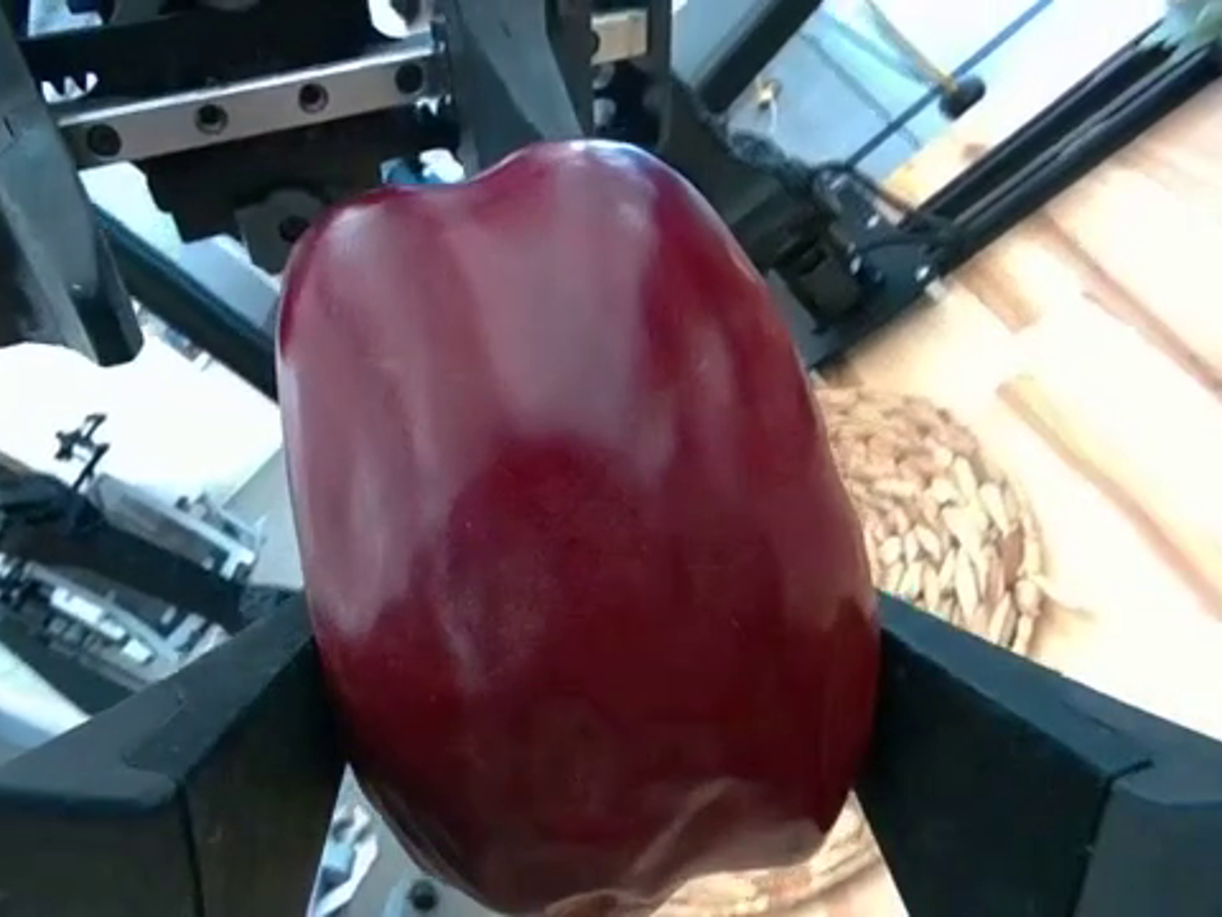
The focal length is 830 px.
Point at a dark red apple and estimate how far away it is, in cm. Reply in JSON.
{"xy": [584, 546], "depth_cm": 7.1}
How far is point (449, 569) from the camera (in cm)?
7.2
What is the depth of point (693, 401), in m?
0.07
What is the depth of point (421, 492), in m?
0.07
